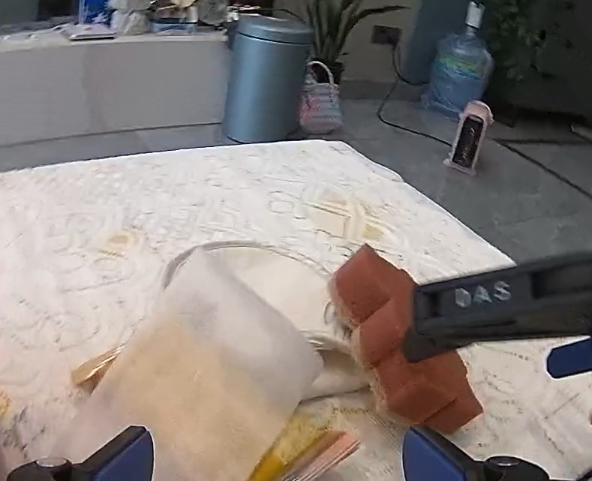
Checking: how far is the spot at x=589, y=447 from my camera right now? Approx. 12.3 in
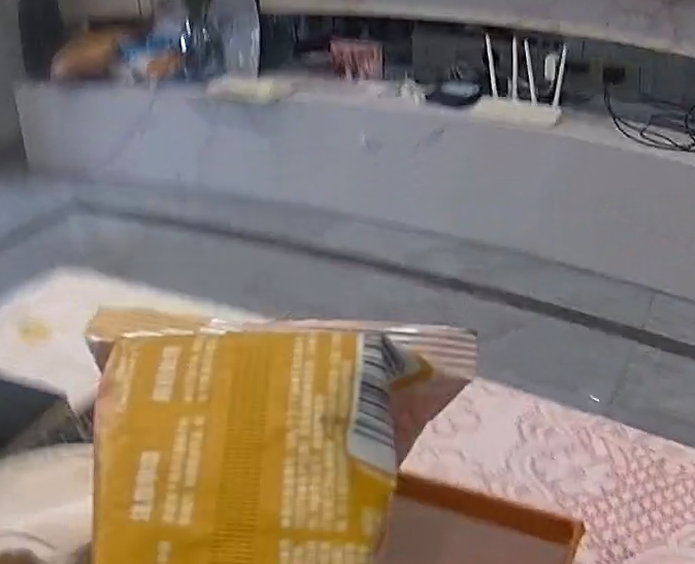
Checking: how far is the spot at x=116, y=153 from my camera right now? Approx. 88.4 in
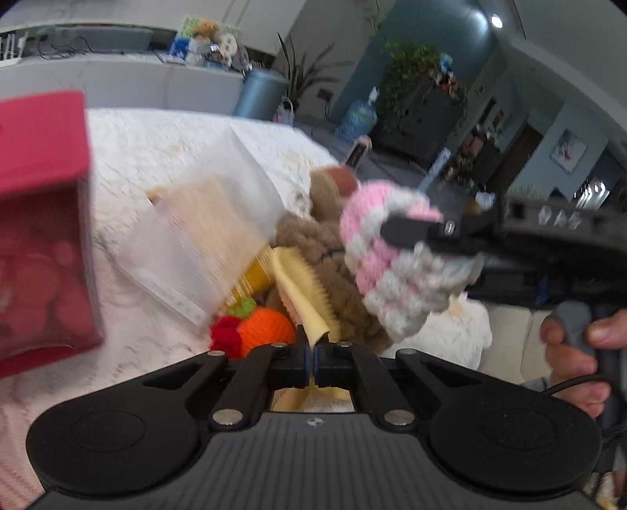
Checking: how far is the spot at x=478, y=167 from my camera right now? Approx. 173.4 in
